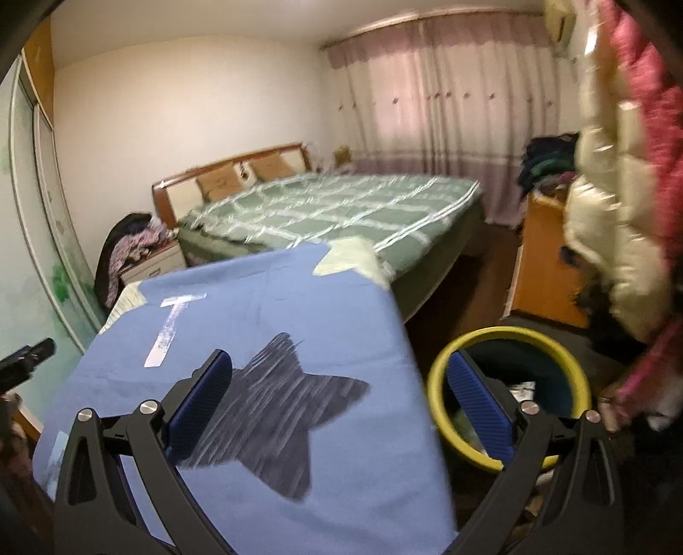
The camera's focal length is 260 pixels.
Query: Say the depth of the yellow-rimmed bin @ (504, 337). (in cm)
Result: 35 centimeters
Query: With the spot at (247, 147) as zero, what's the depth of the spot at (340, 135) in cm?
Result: 79 centimeters
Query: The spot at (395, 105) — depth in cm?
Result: 265 centimeters
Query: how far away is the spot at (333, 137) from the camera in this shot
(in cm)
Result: 339 centimeters
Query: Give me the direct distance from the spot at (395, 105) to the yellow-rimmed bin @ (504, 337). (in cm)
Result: 323 centimeters
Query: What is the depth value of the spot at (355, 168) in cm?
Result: 342 centimeters
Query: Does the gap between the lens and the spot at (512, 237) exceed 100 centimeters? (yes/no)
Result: yes
